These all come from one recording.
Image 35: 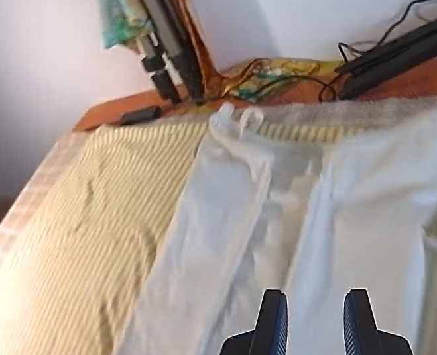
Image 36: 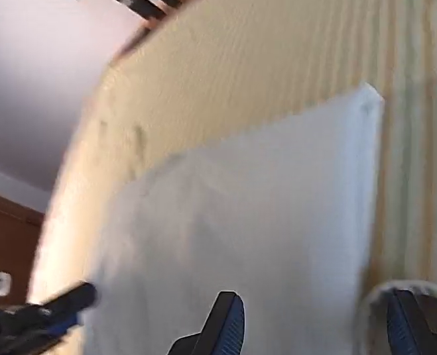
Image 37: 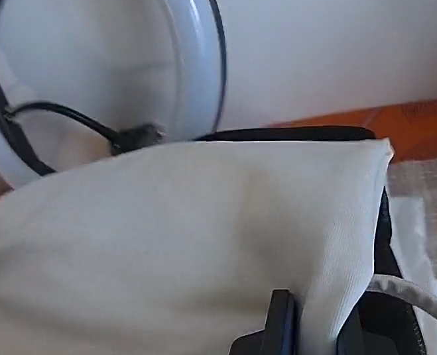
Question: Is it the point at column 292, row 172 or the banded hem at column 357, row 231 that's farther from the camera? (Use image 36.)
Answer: point at column 292, row 172

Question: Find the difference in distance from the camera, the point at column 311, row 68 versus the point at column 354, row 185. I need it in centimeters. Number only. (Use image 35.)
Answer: 16.5

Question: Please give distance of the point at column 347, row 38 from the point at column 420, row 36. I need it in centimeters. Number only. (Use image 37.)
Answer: 6.4

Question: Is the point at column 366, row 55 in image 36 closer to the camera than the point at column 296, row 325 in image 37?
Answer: No.

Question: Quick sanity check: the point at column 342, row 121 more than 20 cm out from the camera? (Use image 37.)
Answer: Yes.

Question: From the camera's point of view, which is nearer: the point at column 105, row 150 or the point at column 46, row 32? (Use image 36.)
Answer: point at column 105, row 150

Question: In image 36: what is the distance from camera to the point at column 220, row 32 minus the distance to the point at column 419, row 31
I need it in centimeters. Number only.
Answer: 16.6

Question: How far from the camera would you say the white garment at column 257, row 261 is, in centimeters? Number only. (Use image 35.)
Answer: 29.2

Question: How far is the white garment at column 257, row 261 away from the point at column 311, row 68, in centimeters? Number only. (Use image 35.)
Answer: 25.8

